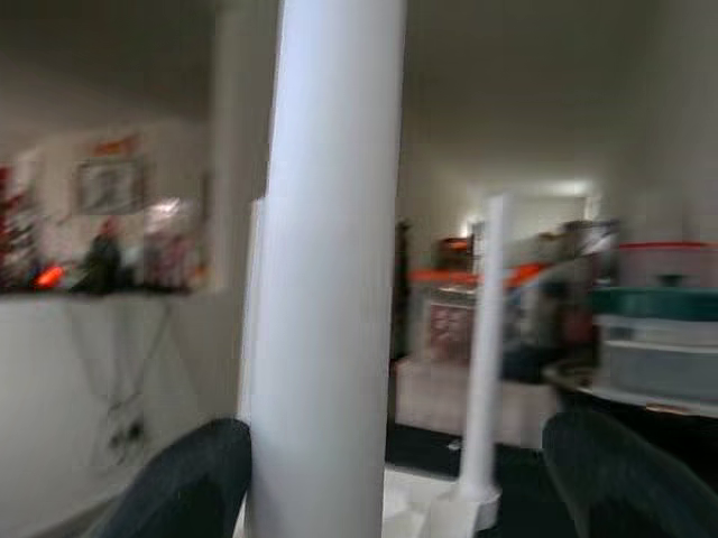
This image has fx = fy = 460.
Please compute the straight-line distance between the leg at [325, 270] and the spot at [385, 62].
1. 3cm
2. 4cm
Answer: 2
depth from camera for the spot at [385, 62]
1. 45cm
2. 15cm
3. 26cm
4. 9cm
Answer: 4
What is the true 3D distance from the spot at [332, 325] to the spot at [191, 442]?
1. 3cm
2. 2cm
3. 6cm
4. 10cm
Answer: 1
